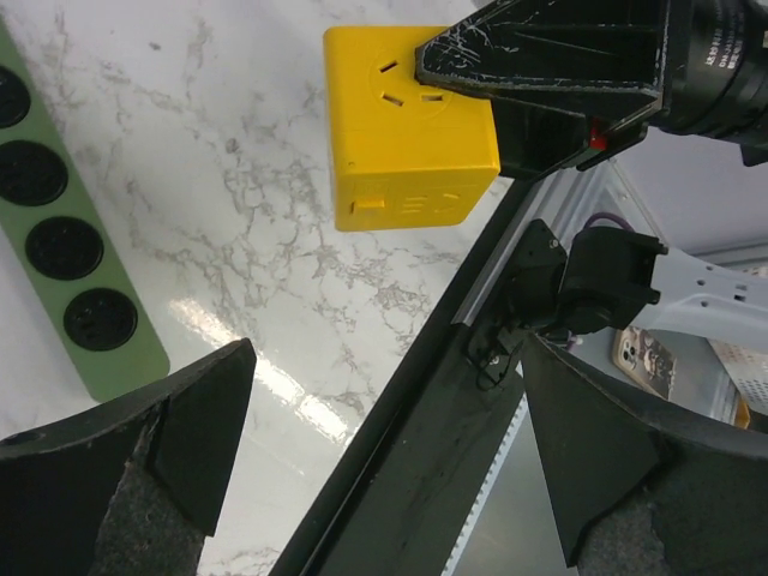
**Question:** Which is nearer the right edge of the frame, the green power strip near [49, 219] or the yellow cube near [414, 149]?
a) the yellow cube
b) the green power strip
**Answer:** a)

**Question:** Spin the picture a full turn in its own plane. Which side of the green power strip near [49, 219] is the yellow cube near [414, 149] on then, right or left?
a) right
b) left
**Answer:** a)

